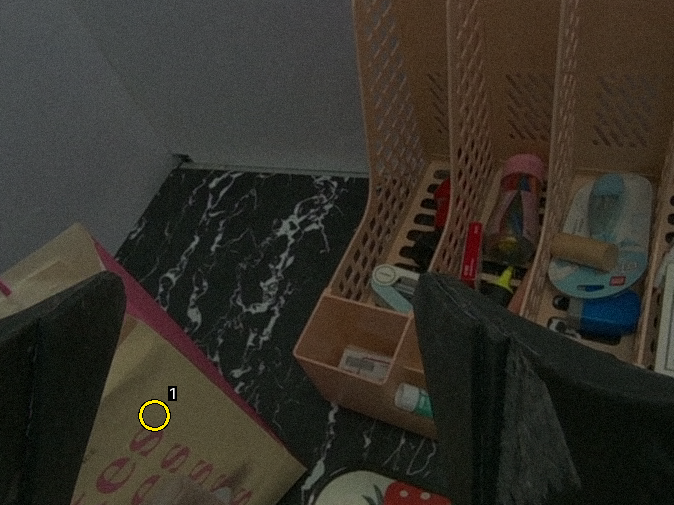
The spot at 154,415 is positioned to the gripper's left.
